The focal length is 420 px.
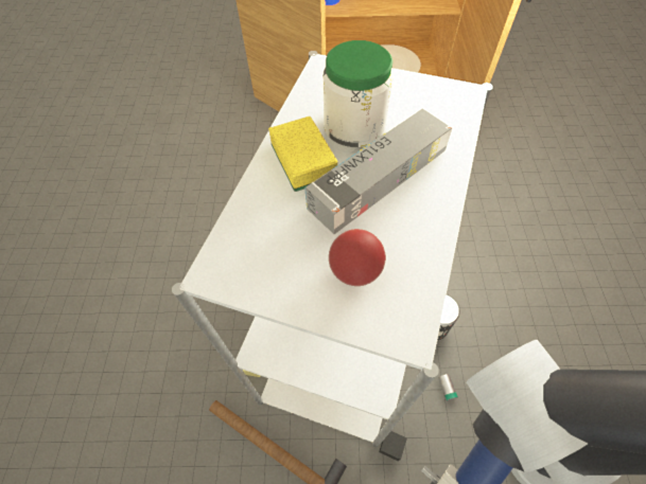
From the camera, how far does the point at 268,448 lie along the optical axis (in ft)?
2.773

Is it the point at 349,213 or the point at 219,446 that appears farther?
the point at 219,446

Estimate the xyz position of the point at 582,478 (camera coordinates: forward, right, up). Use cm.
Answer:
(68.5, 42.5, -38.7)

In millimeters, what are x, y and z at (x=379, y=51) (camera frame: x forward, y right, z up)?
(469, 63, 216)

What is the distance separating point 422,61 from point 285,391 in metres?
1.247

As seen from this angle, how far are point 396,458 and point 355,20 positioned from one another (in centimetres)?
142.6

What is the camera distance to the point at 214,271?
43.9 centimetres

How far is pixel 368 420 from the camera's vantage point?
0.884 m

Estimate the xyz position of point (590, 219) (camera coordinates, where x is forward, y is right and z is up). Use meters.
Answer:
(1.154, 0.740, 0.062)

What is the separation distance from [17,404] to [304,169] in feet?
2.984

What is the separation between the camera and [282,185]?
499 millimetres

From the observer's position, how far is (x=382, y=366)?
664 millimetres

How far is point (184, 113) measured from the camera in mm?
1413

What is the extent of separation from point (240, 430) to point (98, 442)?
0.304 metres

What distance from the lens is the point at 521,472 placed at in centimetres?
80.6

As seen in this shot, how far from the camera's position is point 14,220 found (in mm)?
1189

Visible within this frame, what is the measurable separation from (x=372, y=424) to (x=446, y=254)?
0.573m

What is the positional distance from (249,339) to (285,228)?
0.297m

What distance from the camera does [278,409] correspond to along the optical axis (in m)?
0.908
